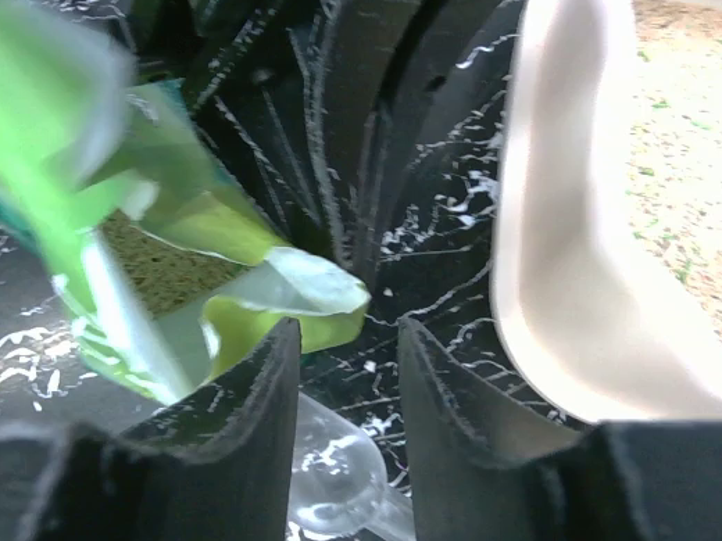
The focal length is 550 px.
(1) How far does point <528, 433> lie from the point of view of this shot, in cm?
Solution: 7.5
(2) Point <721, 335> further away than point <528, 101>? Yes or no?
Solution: yes
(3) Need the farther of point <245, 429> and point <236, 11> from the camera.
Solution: point <236, 11>
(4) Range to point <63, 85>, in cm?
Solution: 12.6
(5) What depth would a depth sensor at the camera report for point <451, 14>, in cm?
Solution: 11.2
